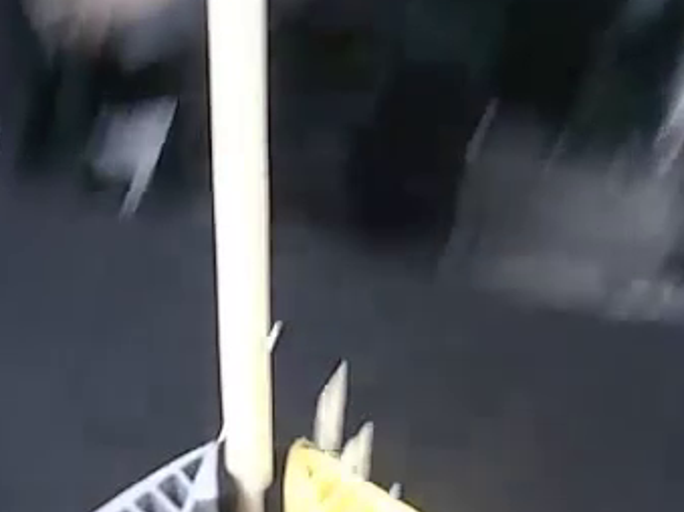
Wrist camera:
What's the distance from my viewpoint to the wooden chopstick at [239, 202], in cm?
Looks like 11.9 centimetres.
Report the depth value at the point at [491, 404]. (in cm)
I'd estimate 47.0 centimetres.
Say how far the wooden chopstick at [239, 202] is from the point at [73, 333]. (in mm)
Estimated: 381 millimetres.
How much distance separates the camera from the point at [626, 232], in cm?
Looks like 172.4 centimetres.
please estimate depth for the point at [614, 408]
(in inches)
About 18.8 inches.
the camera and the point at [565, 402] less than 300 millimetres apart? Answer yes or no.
No.
